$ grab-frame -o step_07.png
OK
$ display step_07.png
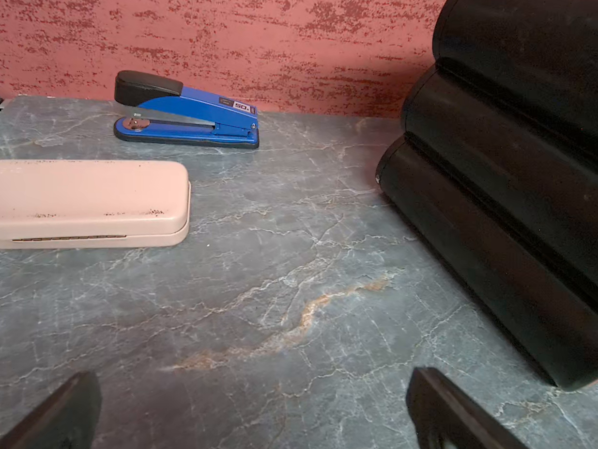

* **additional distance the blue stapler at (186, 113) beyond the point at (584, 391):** 72 millimeters
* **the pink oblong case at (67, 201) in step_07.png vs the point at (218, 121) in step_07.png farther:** the point at (218, 121) in step_07.png
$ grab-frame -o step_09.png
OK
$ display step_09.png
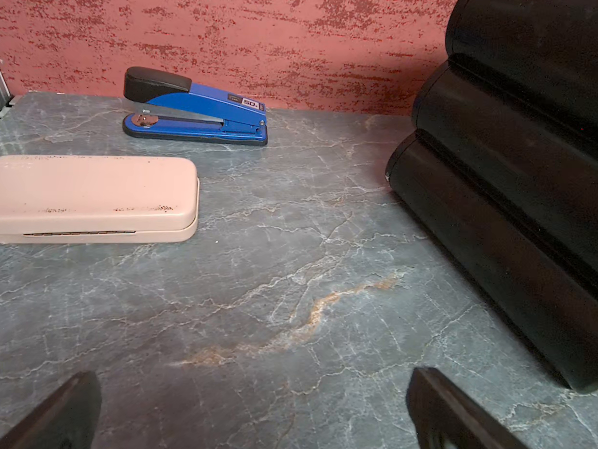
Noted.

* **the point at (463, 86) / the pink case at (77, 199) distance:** 292 millimeters
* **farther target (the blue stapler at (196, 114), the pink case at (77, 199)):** the blue stapler
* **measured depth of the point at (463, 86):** 250 millimeters
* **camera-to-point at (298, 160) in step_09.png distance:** 350 millimeters
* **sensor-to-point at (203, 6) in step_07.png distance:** 346 millimeters
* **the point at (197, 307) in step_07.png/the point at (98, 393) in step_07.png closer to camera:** the point at (98, 393) in step_07.png
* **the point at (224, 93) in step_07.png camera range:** 421 millimeters
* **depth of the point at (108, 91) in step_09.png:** 390 millimeters
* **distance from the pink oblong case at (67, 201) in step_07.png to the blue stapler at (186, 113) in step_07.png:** 147 millimeters
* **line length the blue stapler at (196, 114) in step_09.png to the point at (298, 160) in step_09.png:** 118 millimeters
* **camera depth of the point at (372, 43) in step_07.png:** 416 millimeters
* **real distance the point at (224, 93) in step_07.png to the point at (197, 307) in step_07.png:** 298 millimeters
